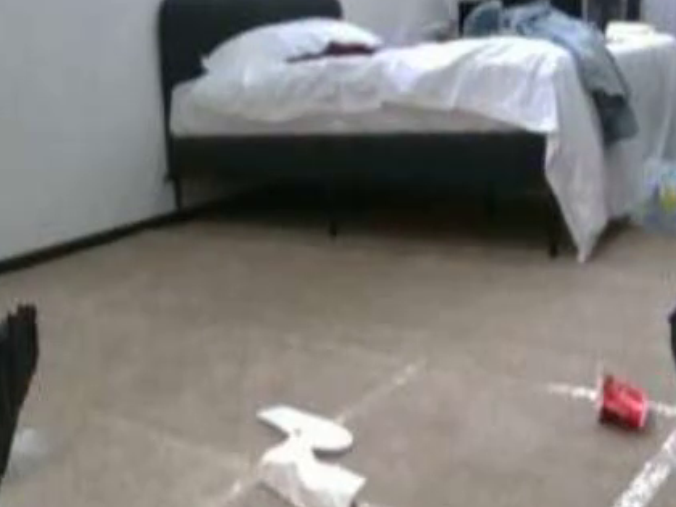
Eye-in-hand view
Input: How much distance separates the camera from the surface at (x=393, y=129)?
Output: 308.3cm
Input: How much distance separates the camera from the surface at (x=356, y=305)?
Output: 240.2cm
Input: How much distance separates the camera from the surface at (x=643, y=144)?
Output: 311.2cm
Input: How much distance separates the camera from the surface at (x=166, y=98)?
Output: 381.4cm
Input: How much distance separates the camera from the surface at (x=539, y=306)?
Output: 226.6cm
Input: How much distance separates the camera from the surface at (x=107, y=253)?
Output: 335.2cm
